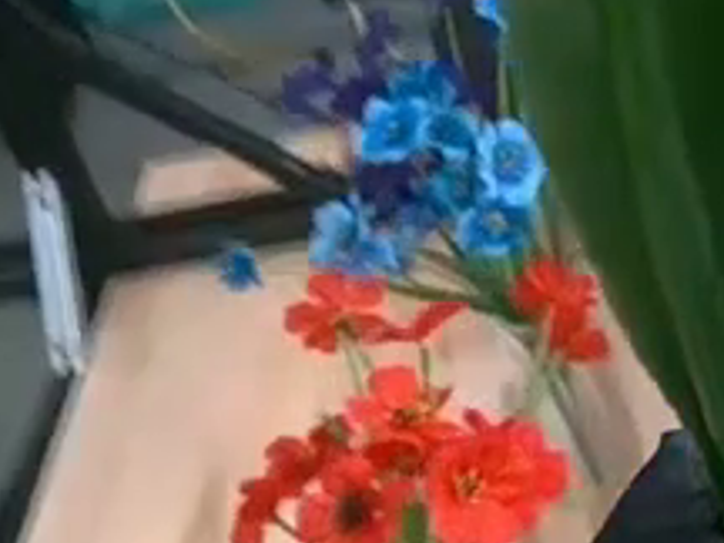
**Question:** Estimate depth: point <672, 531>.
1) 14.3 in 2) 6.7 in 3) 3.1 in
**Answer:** 3

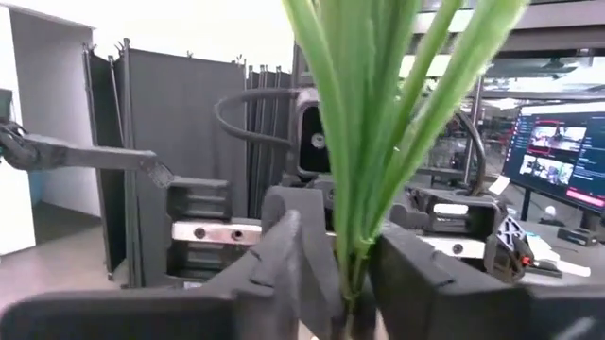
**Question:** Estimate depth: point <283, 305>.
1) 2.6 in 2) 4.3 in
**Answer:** 1

